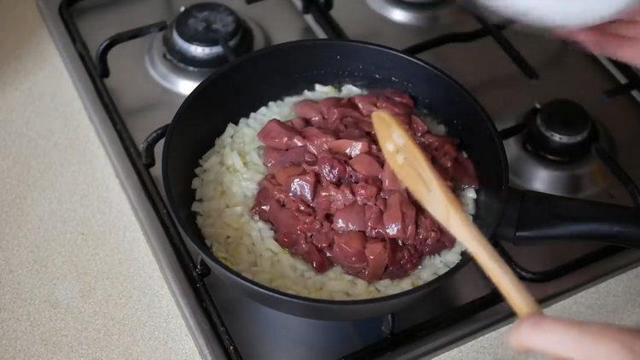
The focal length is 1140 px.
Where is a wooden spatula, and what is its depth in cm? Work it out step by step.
Location: (447, 207)
Endpoints: (372, 115), (531, 313)
Apparent span = √((531 − 372)² + (313 − 115)²) = 254 px
Real span ≈ 18.9 cm
Depth = focal length × real span / apparent span = 1140 × 18.9 / 254 = 84.8 cm
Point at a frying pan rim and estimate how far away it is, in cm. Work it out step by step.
Location: (300, 298)
Endpoints: (162, 177), (508, 167)
Apparent span = √((508 − 162)² + (177 − 167)²) = 346 px
Real span ≈ 25.5 cm
Depth = focal length × real span / apparent span = 1140 × 25.5 / 346 = 84.0 cm
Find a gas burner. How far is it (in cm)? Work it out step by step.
Location: (558, 151)
Endpoints: (504, 142), (605, 168)
Apparent span = √((605 − 504)² + (168 − 142)²) = 104 px
Real span ≈ 9.1 cm
Depth = focal length × real span / apparent span = 1140 × 9.1 / 104 = 99.8 cm
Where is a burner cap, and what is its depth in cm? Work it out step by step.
Location: (560, 130)
Endpoints: (527, 130), (595, 132)
Apparent span = √((595 − 527)² + (132 − 130)²) = 68 px
Real span ≈ 5.9 cm
Depth = focal length × real span / apparent span = 1140 × 5.9 / 68 = 98.9 cm
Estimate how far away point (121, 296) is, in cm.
93.1
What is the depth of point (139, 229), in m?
0.970
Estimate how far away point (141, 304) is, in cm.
93.0
